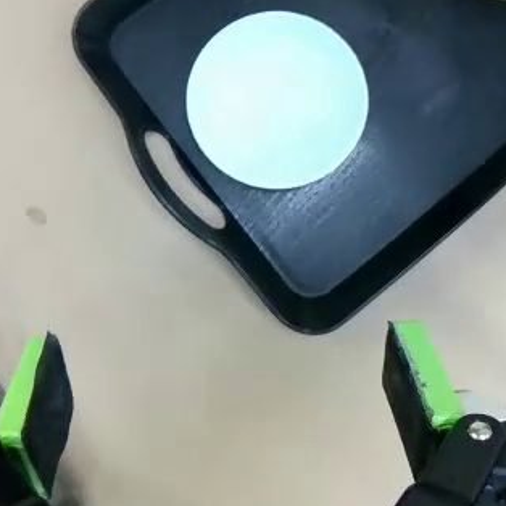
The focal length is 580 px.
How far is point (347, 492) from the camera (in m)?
0.40
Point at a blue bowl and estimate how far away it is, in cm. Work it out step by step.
Position in the image: (276, 97)
Opposite edges: (186, 100), (368, 100)
Span in pixels = 368 - 186 = 182 px
Physical span ~ 11.5 cm
Depth = focal length * physical span / span in pixels = 580 * 11.5 / 182 = 36.6 cm
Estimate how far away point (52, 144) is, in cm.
41.4
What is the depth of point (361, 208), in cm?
41.5
